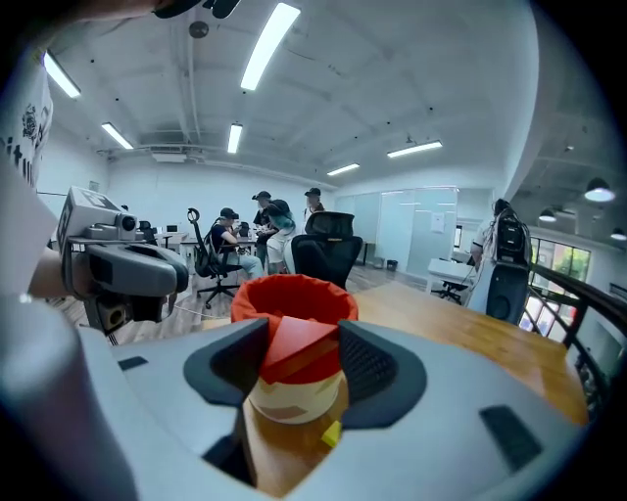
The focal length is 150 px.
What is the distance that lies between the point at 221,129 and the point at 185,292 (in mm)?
3830

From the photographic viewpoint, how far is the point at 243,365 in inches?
2.49

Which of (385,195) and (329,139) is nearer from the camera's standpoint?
(329,139)

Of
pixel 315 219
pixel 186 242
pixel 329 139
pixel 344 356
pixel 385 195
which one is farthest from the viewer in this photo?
pixel 385 195

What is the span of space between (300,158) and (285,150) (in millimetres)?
609

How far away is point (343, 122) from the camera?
278.4cm

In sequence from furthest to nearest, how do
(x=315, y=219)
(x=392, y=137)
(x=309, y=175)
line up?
(x=309, y=175) → (x=392, y=137) → (x=315, y=219)

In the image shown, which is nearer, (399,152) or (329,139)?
(399,152)

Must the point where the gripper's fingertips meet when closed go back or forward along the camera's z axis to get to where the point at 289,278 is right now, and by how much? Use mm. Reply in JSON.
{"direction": "forward", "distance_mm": 176}

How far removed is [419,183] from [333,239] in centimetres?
408.2

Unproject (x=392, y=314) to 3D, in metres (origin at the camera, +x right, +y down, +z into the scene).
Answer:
(0.337, 0.254, 0.500)

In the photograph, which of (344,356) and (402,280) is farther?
(402,280)

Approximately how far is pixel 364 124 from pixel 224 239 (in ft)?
12.559

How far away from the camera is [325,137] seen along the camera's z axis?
345.0cm

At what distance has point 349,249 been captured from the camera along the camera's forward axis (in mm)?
1020

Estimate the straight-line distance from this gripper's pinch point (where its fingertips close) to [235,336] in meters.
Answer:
0.051

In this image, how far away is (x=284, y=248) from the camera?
1.123 metres

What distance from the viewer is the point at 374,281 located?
119.73 inches

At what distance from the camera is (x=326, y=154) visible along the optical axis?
437.5cm

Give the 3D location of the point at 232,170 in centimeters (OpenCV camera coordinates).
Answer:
(-216.2, -234.4, 383.4)

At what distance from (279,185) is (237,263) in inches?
142.68

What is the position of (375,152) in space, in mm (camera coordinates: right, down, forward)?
(2098, -2920, 3716)

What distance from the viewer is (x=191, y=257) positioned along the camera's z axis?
2.934 metres

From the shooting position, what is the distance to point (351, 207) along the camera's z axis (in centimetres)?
521.3

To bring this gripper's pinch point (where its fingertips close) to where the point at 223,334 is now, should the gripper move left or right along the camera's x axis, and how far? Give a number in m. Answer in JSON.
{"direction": "left", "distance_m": 0.034}

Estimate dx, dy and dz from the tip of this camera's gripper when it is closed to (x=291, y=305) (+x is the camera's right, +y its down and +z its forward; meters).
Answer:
(-0.021, 0.057, 0.172)

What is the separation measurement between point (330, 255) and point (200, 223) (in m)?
4.083
